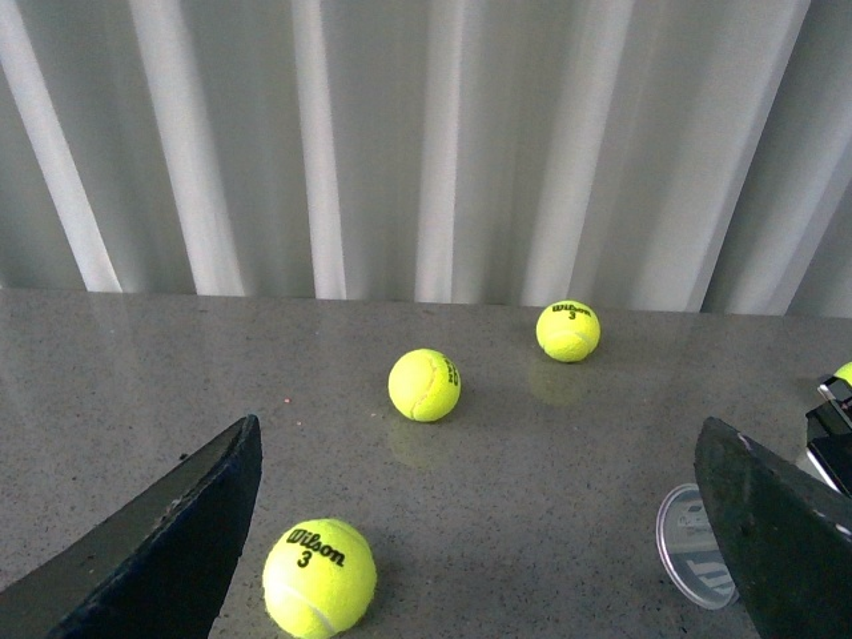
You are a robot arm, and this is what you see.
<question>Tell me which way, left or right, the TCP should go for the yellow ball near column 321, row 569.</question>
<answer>Left.</answer>
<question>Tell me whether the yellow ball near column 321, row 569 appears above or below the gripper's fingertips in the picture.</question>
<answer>Below.</answer>
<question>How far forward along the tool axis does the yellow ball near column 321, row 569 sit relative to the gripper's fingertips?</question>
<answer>11.7cm.</answer>
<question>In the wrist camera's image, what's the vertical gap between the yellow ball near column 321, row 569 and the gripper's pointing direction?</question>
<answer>20.3cm down.</answer>
